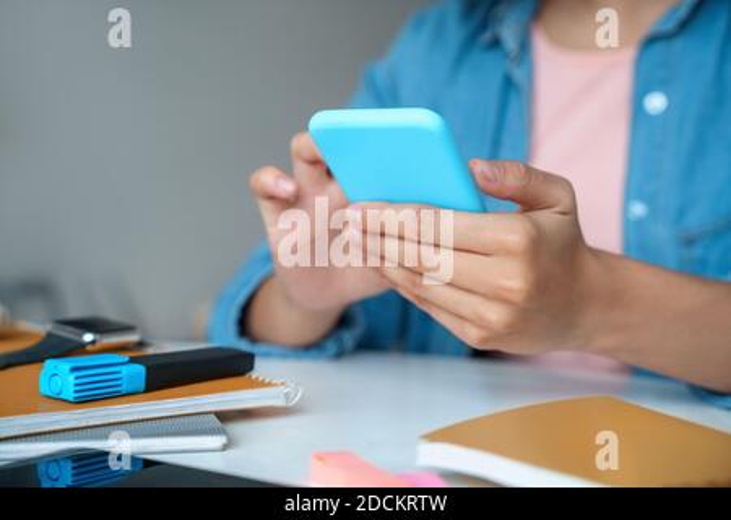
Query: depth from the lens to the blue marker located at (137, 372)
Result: Around 0.601 metres.
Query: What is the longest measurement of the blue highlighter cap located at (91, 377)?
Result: About 0.050 metres.
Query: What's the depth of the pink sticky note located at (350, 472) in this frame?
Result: Roughly 0.533 metres from the viewpoint.
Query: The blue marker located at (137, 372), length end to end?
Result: About 0.105 metres, I think.
